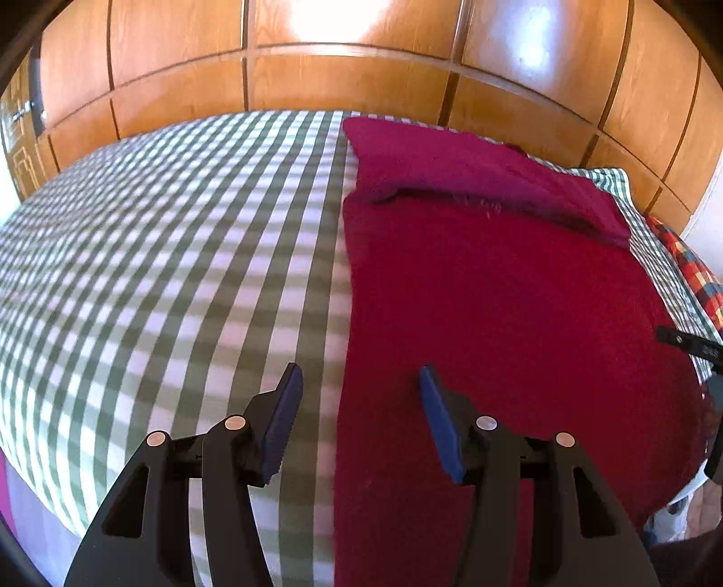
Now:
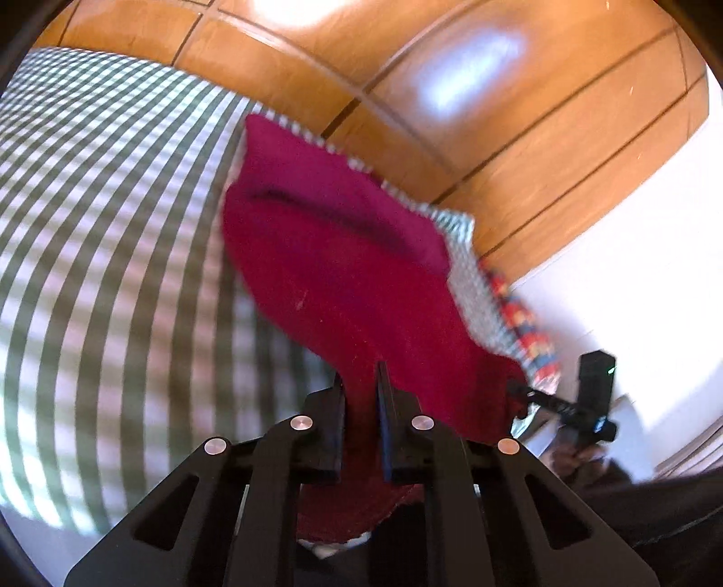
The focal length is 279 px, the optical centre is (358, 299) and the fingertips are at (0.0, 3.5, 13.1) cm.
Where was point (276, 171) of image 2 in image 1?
[400, 165]
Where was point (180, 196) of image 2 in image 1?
[286, 227]
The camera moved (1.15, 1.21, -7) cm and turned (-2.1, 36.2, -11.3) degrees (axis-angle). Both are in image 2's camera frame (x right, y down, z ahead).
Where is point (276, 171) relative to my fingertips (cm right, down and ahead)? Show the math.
Same point in image 1: (400, 165)
Lens distortion: too large to triangulate
Depth by eye ≈ 27.8 cm
Right of the camera ≈ -9.2 cm
Down from the camera ≈ -14.4 cm
From the fingertips = (right, down, depth) − fingertips = (-9.2, -14.4, 27.8) − (0.0, 3.5, 13.1) = (-9.2, -17.9, 14.7) cm
Would the fingertips close on that exact spot? no
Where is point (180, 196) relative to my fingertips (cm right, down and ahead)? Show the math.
Same point in image 1: (286, 227)
Lens distortion: too large to triangulate
Depth by eye ≈ 20.3 cm
Right of the camera ≈ -16.3 cm
Down from the camera ≈ -9.5 cm
From the fingertips = (right, down, depth) − fingertips = (-16.3, -9.5, 20.3) − (0.0, 3.5, 13.1) = (-16.3, -13.0, 7.2) cm
Would the fingertips close on that exact spot? no
